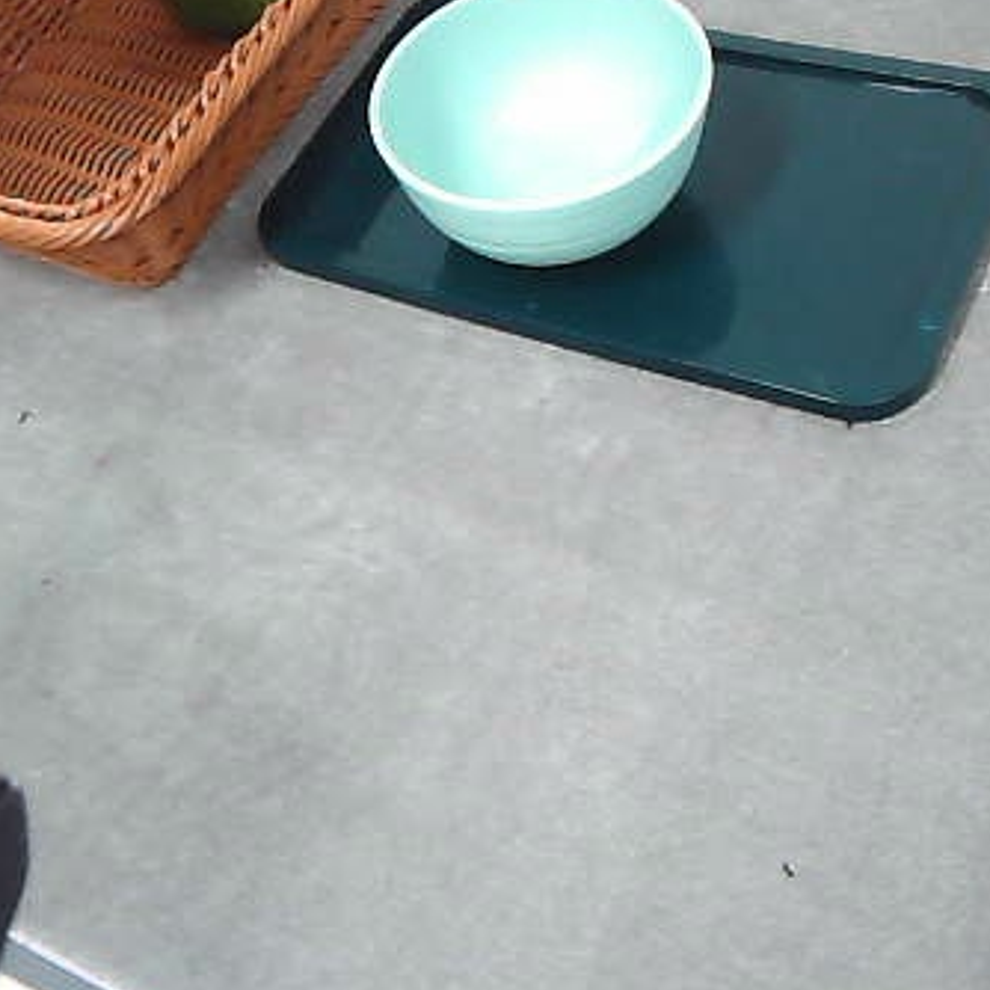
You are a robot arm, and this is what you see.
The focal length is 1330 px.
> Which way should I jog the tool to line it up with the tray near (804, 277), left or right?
right
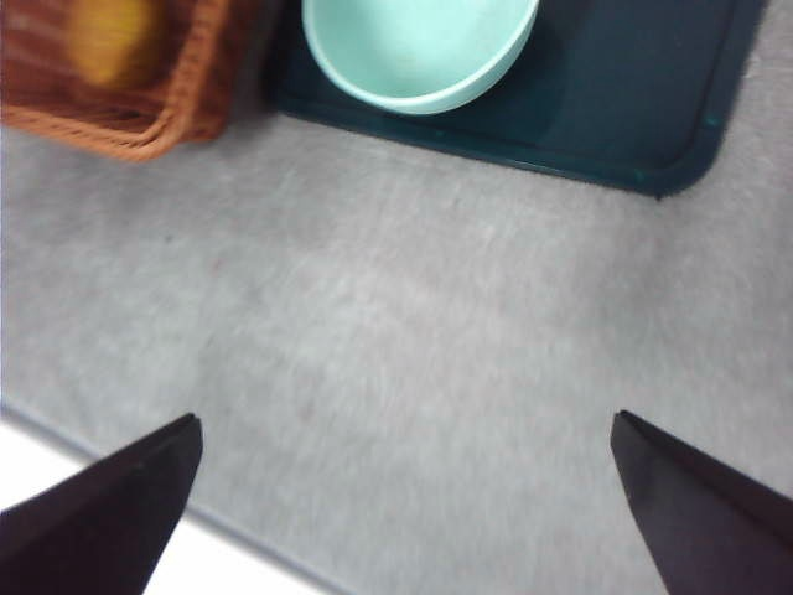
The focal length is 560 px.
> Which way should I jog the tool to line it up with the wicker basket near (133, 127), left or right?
left
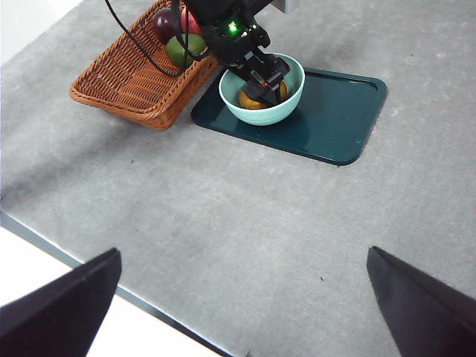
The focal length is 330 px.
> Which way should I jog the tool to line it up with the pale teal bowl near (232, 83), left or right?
left
